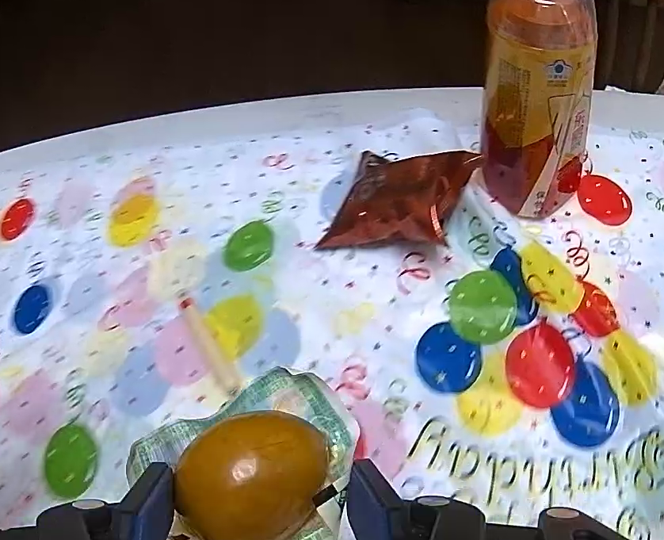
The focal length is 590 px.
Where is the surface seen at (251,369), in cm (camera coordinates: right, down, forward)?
(-5.0, 6.2, 36.3)

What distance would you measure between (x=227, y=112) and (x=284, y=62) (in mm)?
1340

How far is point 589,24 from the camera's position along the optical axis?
0.284m

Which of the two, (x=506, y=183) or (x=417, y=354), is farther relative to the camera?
(x=506, y=183)

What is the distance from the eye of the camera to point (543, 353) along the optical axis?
0.337 m

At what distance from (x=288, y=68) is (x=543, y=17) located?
1.546 m

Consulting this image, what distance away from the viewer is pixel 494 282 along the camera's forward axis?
1.216ft

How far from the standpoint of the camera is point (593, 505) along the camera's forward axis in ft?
0.930

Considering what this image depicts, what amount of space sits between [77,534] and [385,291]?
31.4cm

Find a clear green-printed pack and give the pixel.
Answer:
(251, 480)

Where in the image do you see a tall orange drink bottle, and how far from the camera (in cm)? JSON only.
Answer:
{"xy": [536, 74], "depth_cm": 30.3}

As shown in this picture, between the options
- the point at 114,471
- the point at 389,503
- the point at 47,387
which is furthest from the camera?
the point at 47,387

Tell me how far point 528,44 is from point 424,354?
188mm

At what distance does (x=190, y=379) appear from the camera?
36.5 cm

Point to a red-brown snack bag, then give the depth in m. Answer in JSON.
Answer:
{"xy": [397, 197], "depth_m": 0.364}

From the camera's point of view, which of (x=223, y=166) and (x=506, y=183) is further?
(x=223, y=166)

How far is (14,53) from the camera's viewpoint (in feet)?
7.331

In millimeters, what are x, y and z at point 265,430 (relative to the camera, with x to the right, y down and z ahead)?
(-16, 38, 138)

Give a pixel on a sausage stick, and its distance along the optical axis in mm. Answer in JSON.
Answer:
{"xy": [210, 345], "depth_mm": 377}

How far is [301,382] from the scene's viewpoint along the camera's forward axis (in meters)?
0.158

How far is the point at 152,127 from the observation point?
1.712 ft
